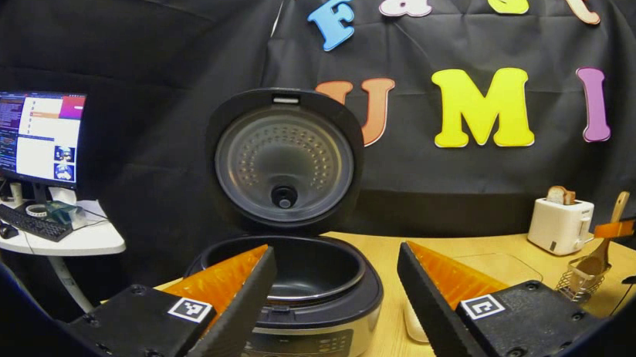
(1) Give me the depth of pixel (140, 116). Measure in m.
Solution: Seen from the camera, pixel (140, 116) lies at a depth of 0.682 m.
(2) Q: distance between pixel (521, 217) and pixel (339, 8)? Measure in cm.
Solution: Taking depth into account, pixel (521, 217) and pixel (339, 8) are 114.8 cm apart.
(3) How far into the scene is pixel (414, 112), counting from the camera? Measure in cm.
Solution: Pixel (414, 112) is at a depth of 70.0 cm.
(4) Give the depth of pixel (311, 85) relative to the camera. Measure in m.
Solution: Pixel (311, 85) is at a depth of 0.903 m.
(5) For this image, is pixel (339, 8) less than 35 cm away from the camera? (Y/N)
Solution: N
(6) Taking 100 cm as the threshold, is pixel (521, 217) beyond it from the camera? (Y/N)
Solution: N
